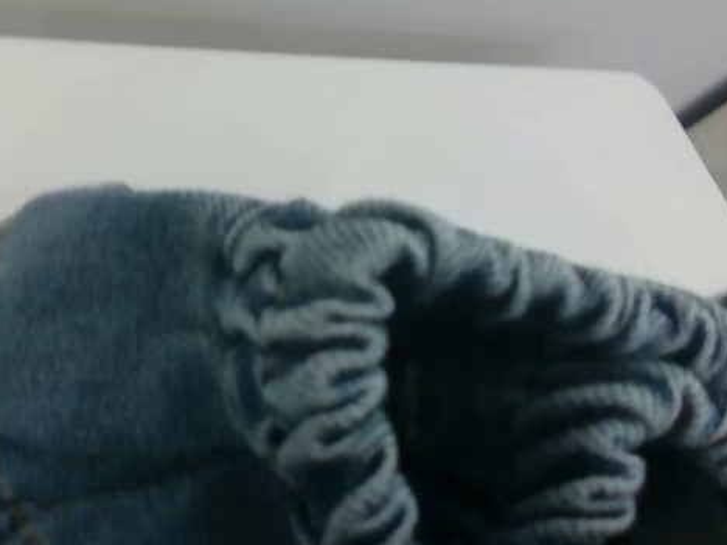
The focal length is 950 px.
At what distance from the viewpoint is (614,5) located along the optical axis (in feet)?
2.734

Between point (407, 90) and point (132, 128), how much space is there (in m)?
0.218

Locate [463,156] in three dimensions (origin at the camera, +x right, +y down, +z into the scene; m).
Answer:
(0.066, -0.078, 0.636)

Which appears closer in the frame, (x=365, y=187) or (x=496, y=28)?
(x=365, y=187)

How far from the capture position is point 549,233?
2.125 feet

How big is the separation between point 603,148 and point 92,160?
16.94 inches

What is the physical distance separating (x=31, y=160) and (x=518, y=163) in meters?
0.349

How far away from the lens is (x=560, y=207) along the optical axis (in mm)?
671

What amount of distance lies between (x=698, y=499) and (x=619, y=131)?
70.5 cm

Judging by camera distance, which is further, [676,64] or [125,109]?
[676,64]

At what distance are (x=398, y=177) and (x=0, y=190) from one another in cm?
24.8

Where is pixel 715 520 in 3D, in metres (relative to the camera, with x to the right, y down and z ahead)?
(0.036, 0.025, 0.100)

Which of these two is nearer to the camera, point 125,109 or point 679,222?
point 125,109

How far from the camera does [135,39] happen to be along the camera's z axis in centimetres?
60.6

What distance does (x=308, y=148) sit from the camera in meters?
0.551

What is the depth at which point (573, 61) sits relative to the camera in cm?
90.6

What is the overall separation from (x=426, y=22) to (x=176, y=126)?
299 mm

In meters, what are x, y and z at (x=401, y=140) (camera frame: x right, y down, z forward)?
(0.024, -0.084, 0.605)

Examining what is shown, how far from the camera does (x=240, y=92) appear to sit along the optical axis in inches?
21.31

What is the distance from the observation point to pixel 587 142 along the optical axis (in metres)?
0.738

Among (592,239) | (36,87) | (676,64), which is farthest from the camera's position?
(676,64)

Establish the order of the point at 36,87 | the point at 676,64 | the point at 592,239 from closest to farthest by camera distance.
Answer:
the point at 36,87
the point at 592,239
the point at 676,64

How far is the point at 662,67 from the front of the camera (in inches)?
39.71
